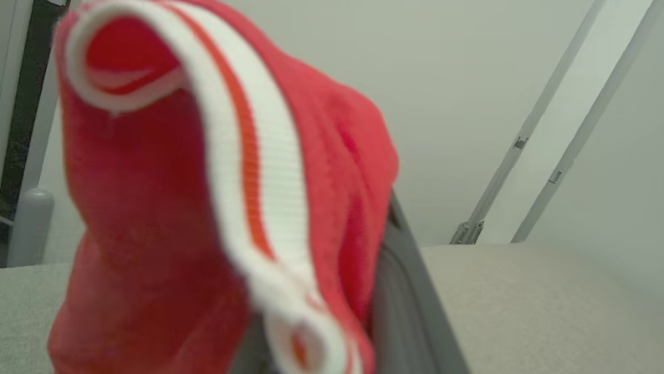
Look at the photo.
Input: I'd like to know which is nearer the camera: the spot at (418, 33) or the spot at (546, 19).
Output: The spot at (418, 33).
Input: The spot at (505, 141) is less than 82 centimeters from camera, true? Reply YES or NO.
Output: NO.
Input: What's the depth to the spot at (35, 292) in cm?
Output: About 30.6 centimeters.
Input: Of the two, the spot at (562, 171) and the spot at (21, 91), which is closest to the camera?
Output: The spot at (21, 91).
Input: Can you estimate how far the spot at (35, 292) is from the spot at (43, 166) in cm?
Output: About 29.4 centimeters.
Input: How far is the spot at (43, 166) from where the picture was taken in cm?
Output: About 53.3 centimeters.
